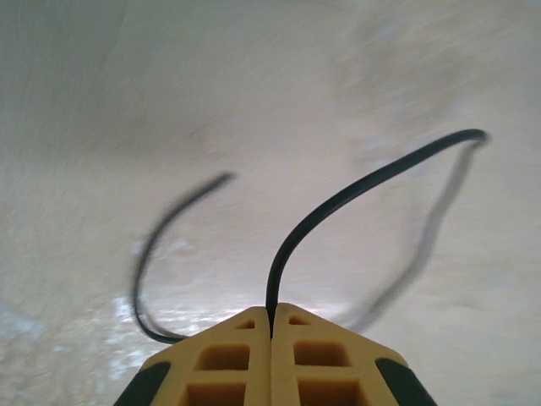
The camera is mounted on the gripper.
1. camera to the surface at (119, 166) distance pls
The camera is 0.154 meters from the surface at (119, 166).
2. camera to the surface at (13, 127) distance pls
The camera is 0.140 meters from the surface at (13, 127).
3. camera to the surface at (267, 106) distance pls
The camera is 0.167 meters from the surface at (267, 106).
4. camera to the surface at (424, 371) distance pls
The camera is 0.227 meters from the surface at (424, 371).
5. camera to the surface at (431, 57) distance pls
The camera is 0.186 meters from the surface at (431, 57).
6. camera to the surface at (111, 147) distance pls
The camera is 0.152 meters from the surface at (111, 147).
